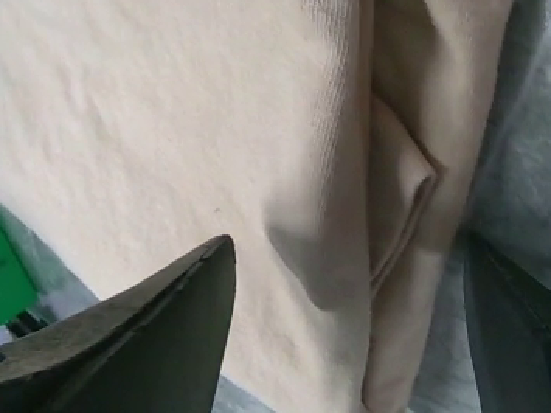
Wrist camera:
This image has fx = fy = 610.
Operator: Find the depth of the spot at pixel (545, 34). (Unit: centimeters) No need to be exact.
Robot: 10 cm
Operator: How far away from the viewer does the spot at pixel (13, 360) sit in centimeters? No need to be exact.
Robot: 8 cm
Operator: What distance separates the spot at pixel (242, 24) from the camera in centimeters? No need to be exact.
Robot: 13 cm
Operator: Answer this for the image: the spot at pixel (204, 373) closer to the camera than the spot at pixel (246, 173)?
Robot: yes
